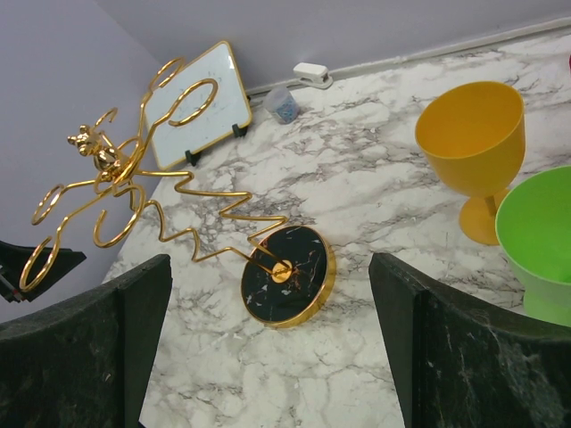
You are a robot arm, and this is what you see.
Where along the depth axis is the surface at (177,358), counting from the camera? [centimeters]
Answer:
56.9
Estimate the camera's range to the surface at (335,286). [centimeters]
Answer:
47.3
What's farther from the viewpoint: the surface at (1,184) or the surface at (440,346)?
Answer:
surface at (1,184)
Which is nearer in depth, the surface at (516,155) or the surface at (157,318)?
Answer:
surface at (157,318)
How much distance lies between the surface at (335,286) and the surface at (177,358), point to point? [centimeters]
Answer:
29.5
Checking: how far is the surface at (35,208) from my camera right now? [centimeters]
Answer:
76.0
